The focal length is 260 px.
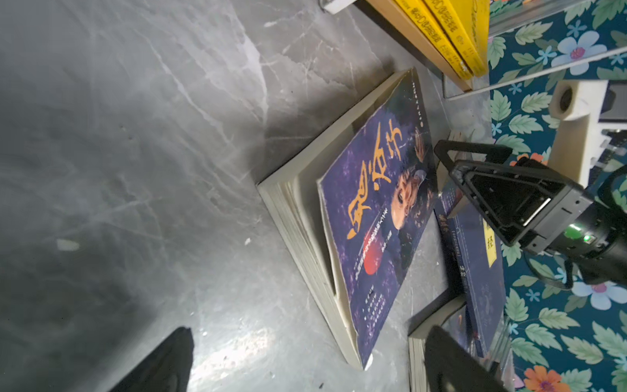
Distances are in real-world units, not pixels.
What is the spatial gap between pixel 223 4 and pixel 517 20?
0.85 meters

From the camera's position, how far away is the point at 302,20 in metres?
0.18

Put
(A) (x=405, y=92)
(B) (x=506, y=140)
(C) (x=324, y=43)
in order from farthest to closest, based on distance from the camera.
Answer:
(B) (x=506, y=140) → (A) (x=405, y=92) → (C) (x=324, y=43)

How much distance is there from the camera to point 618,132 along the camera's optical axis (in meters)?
0.22

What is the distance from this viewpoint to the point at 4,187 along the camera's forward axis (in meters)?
0.08

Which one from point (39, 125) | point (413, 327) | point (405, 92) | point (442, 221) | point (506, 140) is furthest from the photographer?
point (506, 140)

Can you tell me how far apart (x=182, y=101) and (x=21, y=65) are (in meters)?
0.05

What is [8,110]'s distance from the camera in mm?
79

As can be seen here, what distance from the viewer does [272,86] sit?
154 mm

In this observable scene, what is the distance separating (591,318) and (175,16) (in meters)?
0.93

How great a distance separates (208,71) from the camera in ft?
0.41

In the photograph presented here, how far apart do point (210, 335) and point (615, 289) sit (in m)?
0.87

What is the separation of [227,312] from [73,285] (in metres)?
0.06

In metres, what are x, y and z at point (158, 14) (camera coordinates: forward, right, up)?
(0.110, -0.066, 0.072)

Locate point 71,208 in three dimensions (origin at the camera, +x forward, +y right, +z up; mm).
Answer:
(89, -82, -4)

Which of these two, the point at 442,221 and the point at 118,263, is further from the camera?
the point at 442,221

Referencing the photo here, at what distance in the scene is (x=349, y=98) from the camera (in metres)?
0.21

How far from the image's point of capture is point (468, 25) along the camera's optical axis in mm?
250

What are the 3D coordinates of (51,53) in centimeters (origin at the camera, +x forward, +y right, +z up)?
(8.6, -8.7, 4.4)

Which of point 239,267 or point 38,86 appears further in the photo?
point 239,267

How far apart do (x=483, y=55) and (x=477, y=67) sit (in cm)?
1.9

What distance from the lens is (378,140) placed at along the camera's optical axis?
191 mm

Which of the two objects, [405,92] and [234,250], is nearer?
[234,250]
